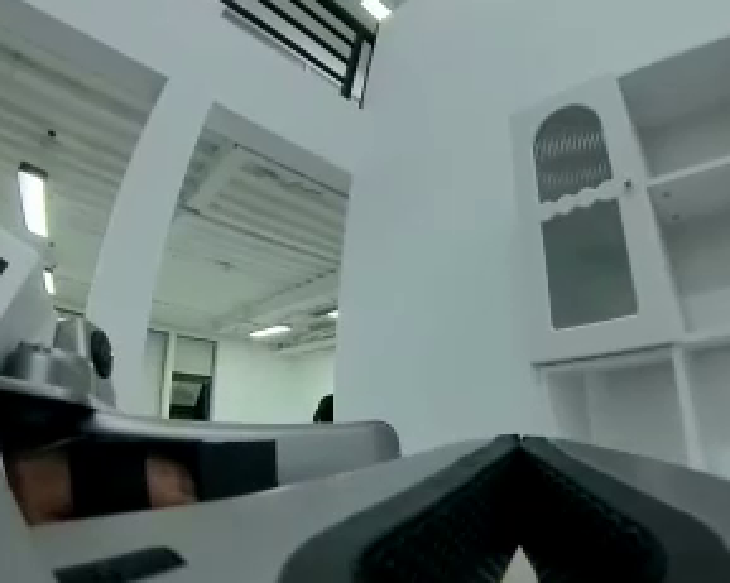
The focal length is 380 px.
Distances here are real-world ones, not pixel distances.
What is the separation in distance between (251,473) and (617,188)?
2.497 ft

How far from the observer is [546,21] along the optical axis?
119.7cm

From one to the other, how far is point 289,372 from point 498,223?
7.08m

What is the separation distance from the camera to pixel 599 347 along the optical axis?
58.9 centimetres

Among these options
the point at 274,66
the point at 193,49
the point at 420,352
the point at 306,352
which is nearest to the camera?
the point at 420,352

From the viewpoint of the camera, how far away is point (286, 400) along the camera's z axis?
25.074ft

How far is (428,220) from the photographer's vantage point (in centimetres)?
145.1

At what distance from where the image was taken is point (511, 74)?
4.194 ft

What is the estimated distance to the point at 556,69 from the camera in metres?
1.10

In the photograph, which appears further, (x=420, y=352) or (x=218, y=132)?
(x=218, y=132)

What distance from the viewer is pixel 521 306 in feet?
3.38

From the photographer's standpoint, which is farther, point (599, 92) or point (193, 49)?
point (193, 49)

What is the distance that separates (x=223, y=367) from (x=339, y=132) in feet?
20.78

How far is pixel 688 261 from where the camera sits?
0.66 metres

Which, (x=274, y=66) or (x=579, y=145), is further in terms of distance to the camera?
(x=274, y=66)

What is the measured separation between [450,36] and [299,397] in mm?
6413

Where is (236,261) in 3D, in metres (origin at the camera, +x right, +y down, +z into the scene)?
(-1.291, -0.286, 4.024)

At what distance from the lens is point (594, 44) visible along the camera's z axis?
98.7 centimetres

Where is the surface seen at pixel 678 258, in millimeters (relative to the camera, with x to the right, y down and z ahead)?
(710, -67, 676)

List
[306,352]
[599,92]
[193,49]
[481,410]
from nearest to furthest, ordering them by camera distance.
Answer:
[599,92]
[481,410]
[193,49]
[306,352]

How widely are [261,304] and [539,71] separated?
482.6 centimetres

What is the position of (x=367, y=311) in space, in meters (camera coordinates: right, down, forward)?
(0.009, 0.084, 1.640)

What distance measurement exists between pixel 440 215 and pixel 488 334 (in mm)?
517
